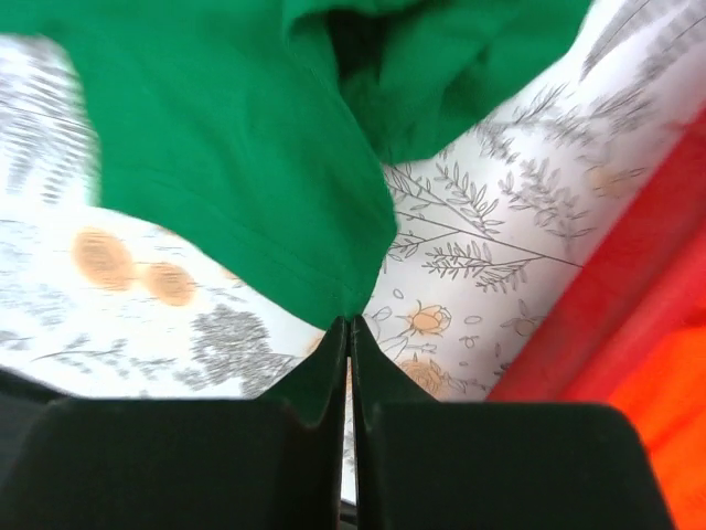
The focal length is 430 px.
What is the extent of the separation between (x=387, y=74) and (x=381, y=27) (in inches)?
0.70

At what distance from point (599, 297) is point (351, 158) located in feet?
0.359

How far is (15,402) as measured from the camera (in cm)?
31.2

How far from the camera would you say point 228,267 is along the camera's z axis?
8.95 inches

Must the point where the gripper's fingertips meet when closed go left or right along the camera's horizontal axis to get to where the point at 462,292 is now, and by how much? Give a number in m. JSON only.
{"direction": "right", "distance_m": 0.055}

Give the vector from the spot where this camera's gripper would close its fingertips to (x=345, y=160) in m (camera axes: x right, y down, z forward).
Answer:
(-0.002, -0.065, 0.032)

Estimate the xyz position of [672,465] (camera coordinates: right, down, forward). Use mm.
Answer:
(137, 84, 185)

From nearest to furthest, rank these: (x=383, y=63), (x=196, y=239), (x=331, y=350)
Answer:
(x=331, y=350)
(x=383, y=63)
(x=196, y=239)

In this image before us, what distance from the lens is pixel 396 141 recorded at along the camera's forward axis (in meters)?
0.176

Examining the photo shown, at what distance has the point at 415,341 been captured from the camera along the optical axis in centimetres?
22.8

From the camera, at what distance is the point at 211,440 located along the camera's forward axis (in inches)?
1.27

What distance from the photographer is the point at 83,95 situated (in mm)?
202

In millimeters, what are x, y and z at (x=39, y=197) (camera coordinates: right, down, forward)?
(-170, -39, 231)

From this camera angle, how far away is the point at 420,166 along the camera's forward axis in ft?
0.623

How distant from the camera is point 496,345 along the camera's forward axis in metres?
0.220

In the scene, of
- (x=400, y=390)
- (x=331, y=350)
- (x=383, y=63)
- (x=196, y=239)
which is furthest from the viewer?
(x=196, y=239)

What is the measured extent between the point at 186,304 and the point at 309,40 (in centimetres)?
15.7

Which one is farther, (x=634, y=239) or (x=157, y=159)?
(x=157, y=159)

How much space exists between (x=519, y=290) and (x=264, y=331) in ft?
0.446

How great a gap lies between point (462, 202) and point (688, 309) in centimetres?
9.7

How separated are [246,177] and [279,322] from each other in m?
0.082

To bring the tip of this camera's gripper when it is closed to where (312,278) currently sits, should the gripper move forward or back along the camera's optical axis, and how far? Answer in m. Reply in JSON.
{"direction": "forward", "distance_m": 0.070}

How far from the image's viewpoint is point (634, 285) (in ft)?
0.448

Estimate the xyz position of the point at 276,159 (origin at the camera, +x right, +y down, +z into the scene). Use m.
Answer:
(-0.034, -0.049, 0.191)

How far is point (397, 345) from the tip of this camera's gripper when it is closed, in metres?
0.088

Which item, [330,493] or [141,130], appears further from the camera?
[141,130]

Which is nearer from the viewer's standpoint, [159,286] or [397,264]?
[397,264]
